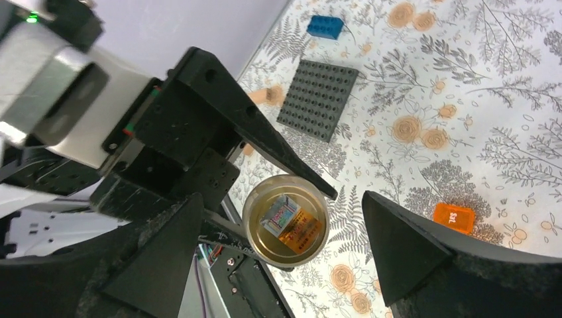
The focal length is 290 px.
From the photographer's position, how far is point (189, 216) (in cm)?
12.9

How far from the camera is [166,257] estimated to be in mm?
103

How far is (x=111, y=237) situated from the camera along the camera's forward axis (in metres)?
0.087

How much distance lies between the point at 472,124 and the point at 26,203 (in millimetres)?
495

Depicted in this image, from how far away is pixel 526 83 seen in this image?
325 millimetres

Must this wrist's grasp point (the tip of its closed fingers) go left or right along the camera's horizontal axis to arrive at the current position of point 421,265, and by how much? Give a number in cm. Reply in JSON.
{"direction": "right", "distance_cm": 4.2}

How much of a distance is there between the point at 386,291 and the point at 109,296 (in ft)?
0.325

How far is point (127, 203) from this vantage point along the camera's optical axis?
0.485 ft

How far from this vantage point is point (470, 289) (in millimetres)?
63

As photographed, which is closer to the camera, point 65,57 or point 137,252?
point 137,252

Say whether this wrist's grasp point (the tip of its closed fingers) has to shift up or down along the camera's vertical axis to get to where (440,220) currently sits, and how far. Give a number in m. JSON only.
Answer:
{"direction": "down", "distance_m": 0.051}

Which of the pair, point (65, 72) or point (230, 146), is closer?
point (65, 72)

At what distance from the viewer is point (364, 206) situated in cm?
14.9

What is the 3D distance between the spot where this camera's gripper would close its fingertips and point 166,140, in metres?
0.075

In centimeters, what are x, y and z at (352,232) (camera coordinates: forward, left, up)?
(43.1, -10.4, -10.5)

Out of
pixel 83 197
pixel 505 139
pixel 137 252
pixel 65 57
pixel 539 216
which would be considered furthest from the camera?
pixel 83 197

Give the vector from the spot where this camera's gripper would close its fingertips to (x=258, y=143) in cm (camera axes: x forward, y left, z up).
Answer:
(2.9, 1.5, 3.0)

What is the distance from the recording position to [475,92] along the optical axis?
0.357m

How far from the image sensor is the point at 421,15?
1.366 feet

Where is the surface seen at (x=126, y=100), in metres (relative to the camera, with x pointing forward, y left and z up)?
(0.152, 0.084, 0.033)

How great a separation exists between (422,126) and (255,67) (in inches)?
15.41

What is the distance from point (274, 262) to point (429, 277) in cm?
7.3

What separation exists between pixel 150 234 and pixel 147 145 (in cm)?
8.0

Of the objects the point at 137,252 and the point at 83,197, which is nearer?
the point at 137,252

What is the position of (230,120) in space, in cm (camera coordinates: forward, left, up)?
(16.9, 3.1, 2.4)

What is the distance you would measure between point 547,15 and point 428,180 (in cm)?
22.6

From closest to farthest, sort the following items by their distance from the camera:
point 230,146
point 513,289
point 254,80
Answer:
1. point 513,289
2. point 230,146
3. point 254,80
